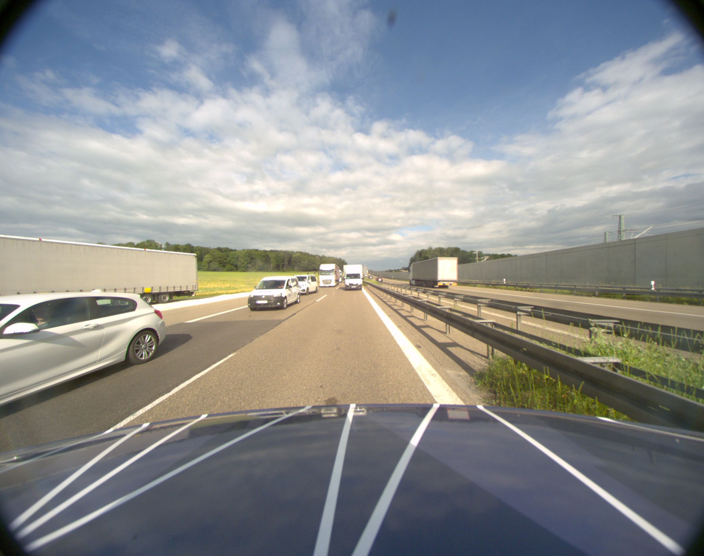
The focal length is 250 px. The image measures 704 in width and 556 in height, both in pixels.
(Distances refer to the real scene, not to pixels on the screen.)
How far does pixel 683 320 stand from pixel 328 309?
559 inches

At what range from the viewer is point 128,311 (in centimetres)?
469

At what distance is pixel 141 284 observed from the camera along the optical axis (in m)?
17.3

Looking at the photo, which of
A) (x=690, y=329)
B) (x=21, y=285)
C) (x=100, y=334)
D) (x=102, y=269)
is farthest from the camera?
(x=102, y=269)

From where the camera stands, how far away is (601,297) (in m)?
19.3

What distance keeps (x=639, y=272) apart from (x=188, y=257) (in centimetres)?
3883

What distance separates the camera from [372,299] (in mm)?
17930

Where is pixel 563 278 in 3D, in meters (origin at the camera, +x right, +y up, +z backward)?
(25.05, 0.33, -29.40)

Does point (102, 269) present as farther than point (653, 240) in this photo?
No

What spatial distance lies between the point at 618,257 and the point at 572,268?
16.4 ft

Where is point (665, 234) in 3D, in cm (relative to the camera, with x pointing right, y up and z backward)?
(2491, 371, -1973)

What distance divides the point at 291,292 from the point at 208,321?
457 cm

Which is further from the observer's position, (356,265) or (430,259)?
(430,259)

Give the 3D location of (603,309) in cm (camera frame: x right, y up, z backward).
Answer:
(1253, -142, -1242)

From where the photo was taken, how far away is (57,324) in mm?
3700

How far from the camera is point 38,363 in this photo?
125 inches

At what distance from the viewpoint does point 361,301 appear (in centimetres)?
1646

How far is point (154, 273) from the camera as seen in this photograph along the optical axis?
713 inches

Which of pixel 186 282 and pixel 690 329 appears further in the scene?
pixel 186 282

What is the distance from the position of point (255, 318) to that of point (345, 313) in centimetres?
396

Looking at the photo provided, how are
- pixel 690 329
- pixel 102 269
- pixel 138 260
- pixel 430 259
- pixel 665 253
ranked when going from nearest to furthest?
1. pixel 690 329
2. pixel 102 269
3. pixel 138 260
4. pixel 665 253
5. pixel 430 259

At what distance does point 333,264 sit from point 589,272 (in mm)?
33541

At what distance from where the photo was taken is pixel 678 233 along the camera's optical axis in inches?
746
